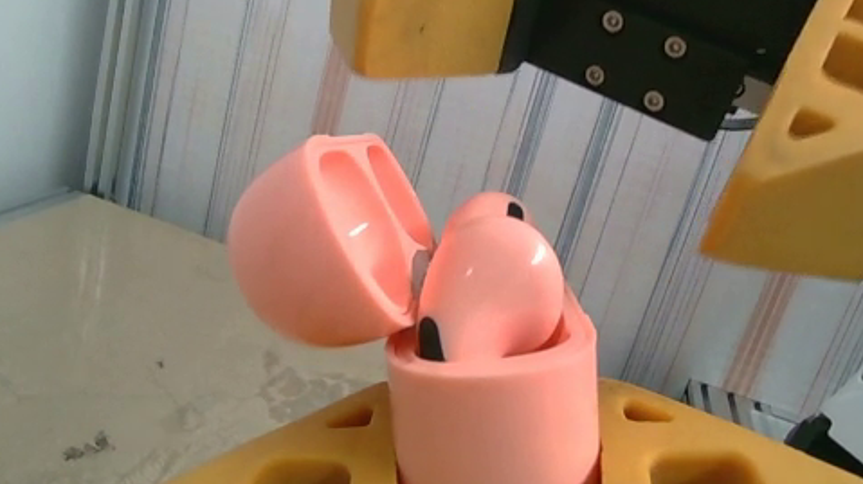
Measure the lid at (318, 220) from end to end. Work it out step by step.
Real size ≈ 2.0 cm
Opposite edges: (286, 156), (376, 337)
Size in the image = √((376 − 286)² + (337 − 156)²) = 202 px
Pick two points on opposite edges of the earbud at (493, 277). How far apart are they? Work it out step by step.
Real size ≈ 1.4 cm
Opposite edges: (426, 277), (563, 277)
Size in the image = 563 − 426 = 137 px
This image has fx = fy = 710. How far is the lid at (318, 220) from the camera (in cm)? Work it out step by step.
Depth = focal length × real size / size in the image = 710 × 2.0 / 202 = 7.0 cm
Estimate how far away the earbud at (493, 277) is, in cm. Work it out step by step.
Depth = focal length × real size / size in the image = 710 × 1.4 / 137 = 7.3 cm
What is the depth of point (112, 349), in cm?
55.2
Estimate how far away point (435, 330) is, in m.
0.067
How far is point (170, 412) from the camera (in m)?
0.505
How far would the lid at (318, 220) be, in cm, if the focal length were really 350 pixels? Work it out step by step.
Depth = focal length × real size / size in the image = 350 × 2.0 / 202 = 3.5 cm
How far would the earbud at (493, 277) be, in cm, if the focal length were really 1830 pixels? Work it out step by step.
Depth = focal length × real size / size in the image = 1830 × 1.4 / 137 = 18.7 cm
